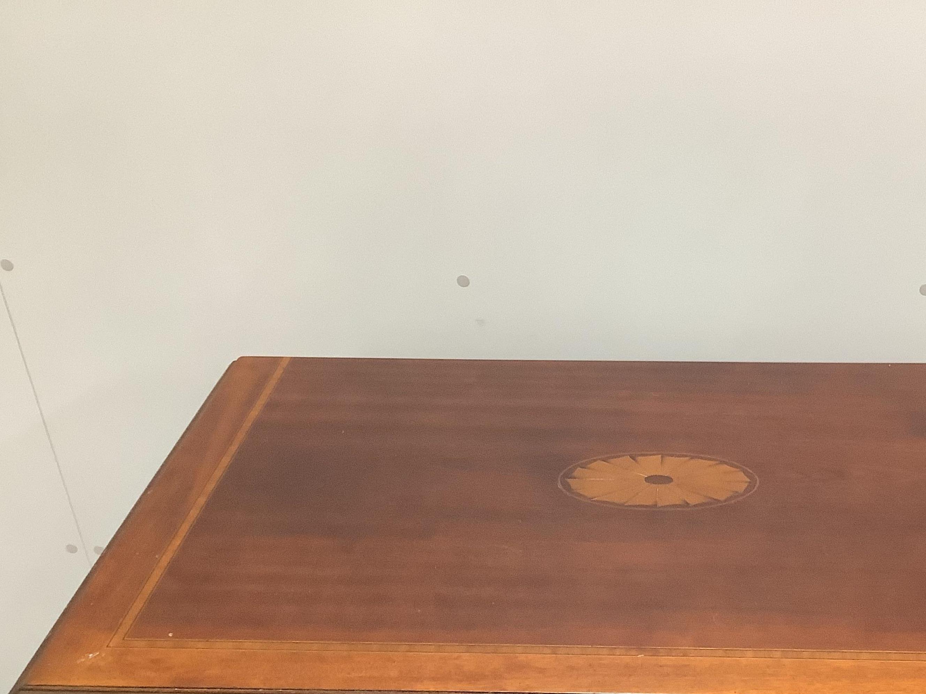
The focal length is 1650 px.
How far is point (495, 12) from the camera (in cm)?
132.4
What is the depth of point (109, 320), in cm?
147.7
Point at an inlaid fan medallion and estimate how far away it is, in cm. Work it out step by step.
Location: (658, 481)
Edge pixels: (559, 481), (758, 482)
Size in pixels = √((758 - 559)² + (482 - 481)²) = 199 px
Real size ≈ 14.7 cm
Distance from the camera = focal length × real size / size in pixels = 1650 × 14.7 / 199 = 121.9 cm
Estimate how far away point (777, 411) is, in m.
1.307
